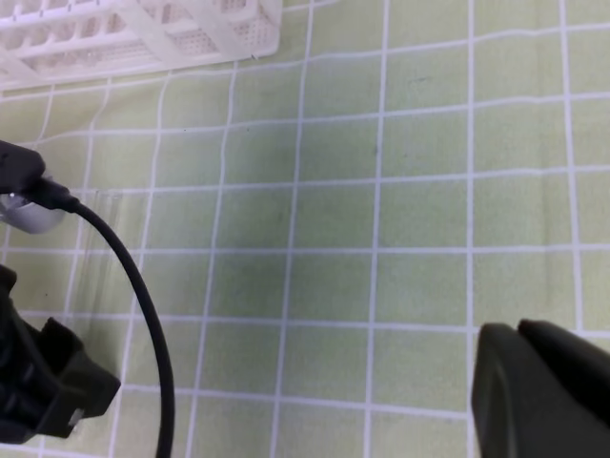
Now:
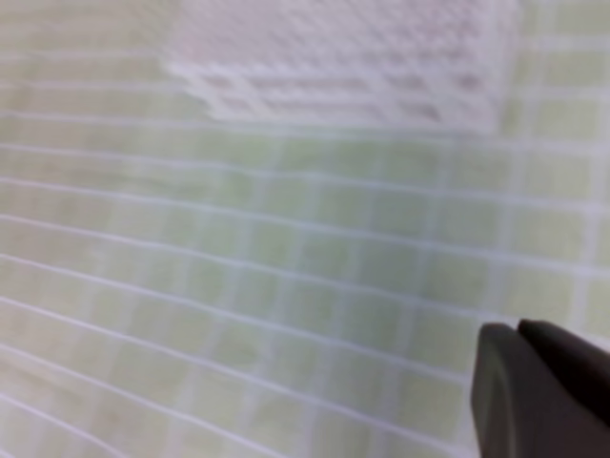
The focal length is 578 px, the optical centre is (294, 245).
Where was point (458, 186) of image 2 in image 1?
[251, 118]
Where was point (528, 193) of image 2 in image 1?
[320, 111]
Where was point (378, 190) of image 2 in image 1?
[169, 139]
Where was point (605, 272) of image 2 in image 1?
[405, 178]
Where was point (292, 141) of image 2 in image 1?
[67, 102]
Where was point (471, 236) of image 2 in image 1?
[271, 169]
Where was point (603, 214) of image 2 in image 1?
[395, 118]
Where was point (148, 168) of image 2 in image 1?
out of view
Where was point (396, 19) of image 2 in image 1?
out of view
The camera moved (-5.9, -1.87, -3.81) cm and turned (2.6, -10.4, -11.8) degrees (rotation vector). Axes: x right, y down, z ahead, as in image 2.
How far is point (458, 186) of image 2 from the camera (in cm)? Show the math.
Same point in image 1: (251, 118)
Lens distortion: small
Without the rotation = (251, 118) rotated by (-2.6, 10.4, 11.8) degrees = (380, 149)
Parallax in x = 380 - 458 = -78 px
Pixels from centre = 380 - 294 = 86 px
Depth = (focal length × move right - pixels from centre × move ahead) / parallax = (578 × (-5.9) - 86 × (-3.81)) / (-78) = (-3410.2 - (-327.66)) / (-78) = -3082.54 / (-78) = 39.5 cm
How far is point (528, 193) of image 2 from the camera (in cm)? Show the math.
Same point in image 1: (320, 111)
Lens distortion: small
Without the rotation = (320, 111) rotated by (-2.6, 10.4, 11.8) degrees = (451, 154)
Parallax in x = 451 - 528 = -77 px
Pixels from centre = 451 - 294 = 157 px
Depth = (focal length × move right - pixels from centre × move ahead) / parallax = (578 × (-5.9) - 157 × (-3.81)) / (-77) = (-3410.2 - (-598.17)) / (-77) = -2812.03 / (-77) = 36.5 cm
